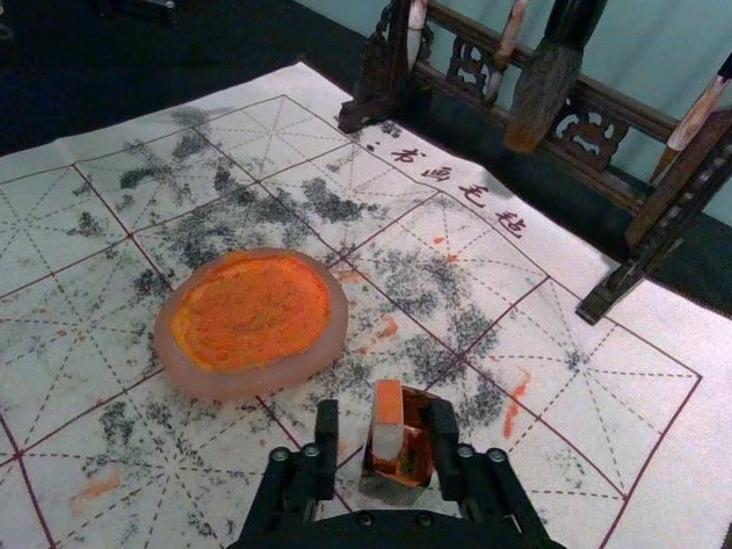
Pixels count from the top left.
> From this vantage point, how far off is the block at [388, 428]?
14.7 cm
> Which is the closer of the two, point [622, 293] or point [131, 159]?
point [622, 293]
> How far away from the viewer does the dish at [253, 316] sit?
25.2 cm
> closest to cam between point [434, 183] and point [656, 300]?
point [656, 300]
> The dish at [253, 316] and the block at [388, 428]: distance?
12.8 cm
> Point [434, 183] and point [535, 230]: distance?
8.3 cm
